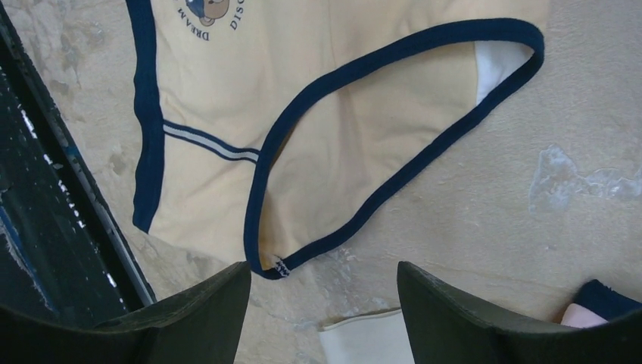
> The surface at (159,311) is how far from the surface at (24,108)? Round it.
0.21m or so.
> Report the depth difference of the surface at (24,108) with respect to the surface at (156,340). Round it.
0.14m behind.
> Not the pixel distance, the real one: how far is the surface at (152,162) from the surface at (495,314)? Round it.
It comes to 0.19m.
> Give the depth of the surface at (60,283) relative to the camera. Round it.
0.23m.
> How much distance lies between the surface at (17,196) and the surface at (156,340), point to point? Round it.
They're about 0.24m apart.
